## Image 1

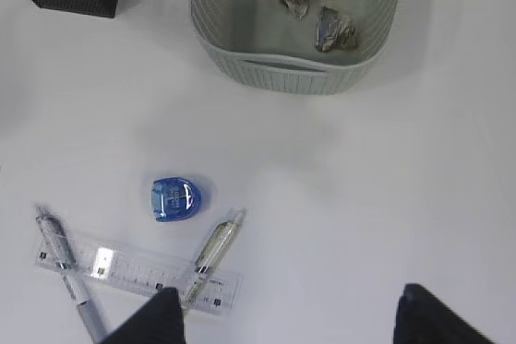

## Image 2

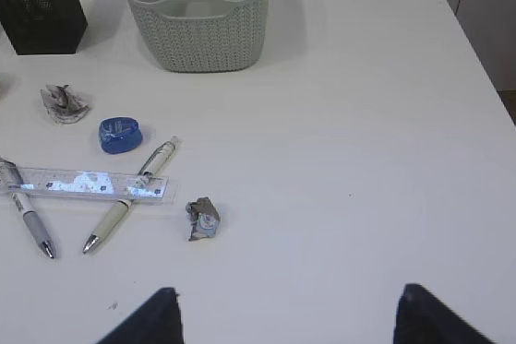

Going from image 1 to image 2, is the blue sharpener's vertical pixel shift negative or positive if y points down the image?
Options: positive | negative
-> negative
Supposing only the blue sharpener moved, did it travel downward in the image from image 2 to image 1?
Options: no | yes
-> yes
